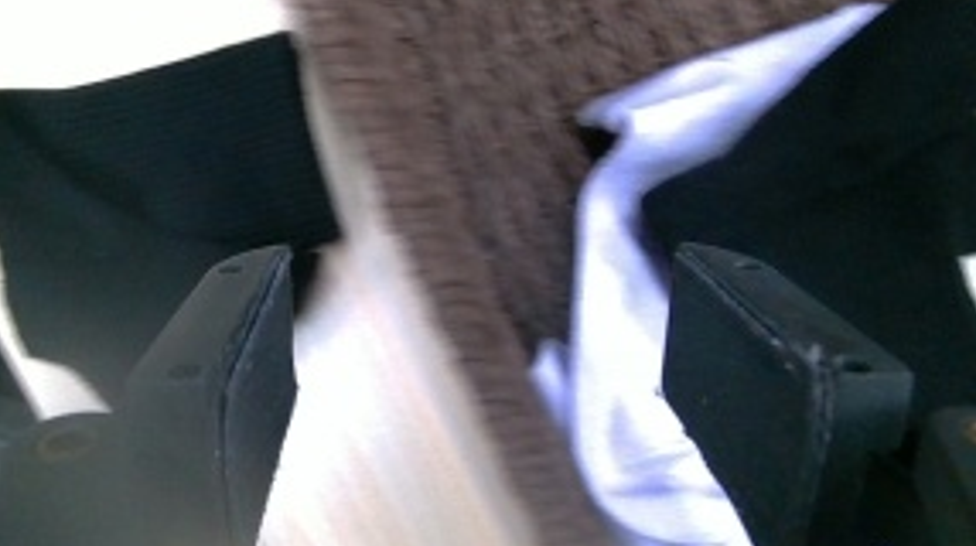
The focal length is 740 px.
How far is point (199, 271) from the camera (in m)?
0.246
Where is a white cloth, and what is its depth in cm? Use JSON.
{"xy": [680, 117], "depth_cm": 19.4}
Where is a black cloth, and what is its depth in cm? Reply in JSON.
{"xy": [148, 172], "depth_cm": 25.0}
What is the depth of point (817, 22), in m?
0.223
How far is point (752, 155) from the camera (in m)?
0.188
